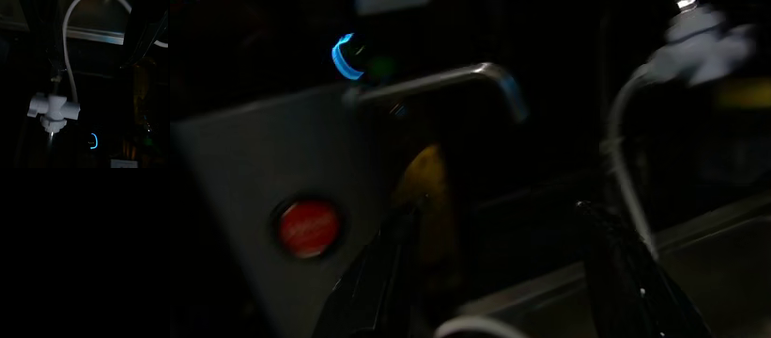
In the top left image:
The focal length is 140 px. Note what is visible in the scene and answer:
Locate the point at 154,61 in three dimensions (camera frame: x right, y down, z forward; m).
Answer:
(0.225, -0.073, 0.447)

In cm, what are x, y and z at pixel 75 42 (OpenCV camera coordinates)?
(-2.6, -12.9, 43.2)

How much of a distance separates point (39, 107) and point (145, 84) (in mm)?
349

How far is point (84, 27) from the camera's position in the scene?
415mm

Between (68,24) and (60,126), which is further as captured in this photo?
(68,24)

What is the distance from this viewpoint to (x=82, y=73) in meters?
0.47

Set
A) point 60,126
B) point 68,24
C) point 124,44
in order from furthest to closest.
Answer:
1. point 68,24
2. point 60,126
3. point 124,44

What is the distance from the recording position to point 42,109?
0.23 m

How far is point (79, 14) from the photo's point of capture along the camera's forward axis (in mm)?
416

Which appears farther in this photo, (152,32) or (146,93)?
(146,93)

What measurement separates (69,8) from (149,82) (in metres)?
0.33

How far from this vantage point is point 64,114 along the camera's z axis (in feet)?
0.76

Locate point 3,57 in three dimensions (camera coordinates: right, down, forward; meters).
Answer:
(-0.259, -0.084, 0.443)

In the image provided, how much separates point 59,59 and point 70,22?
1.209 feet

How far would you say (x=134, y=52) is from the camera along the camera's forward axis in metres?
0.08

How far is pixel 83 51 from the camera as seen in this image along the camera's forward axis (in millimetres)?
457

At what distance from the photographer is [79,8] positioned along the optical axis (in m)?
0.42

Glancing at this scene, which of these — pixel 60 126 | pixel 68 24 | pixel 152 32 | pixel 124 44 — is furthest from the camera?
pixel 68 24

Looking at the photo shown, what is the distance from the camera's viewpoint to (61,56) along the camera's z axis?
91 millimetres

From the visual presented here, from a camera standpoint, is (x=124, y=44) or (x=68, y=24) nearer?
(x=124, y=44)

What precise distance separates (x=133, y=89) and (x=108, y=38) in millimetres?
171

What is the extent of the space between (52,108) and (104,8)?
0.34m

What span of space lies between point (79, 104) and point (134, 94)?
0.25m
